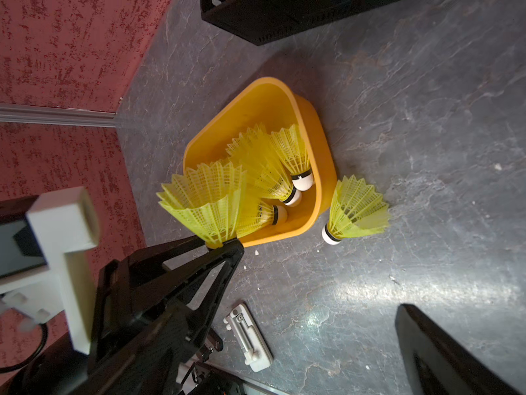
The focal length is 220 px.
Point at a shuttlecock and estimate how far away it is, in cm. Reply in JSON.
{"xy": [358, 211], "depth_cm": 22.2}
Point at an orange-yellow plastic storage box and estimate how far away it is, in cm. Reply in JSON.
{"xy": [266, 103], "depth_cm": 27.9}
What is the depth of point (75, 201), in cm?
12.3
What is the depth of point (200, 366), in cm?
57.0
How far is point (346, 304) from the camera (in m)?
0.29
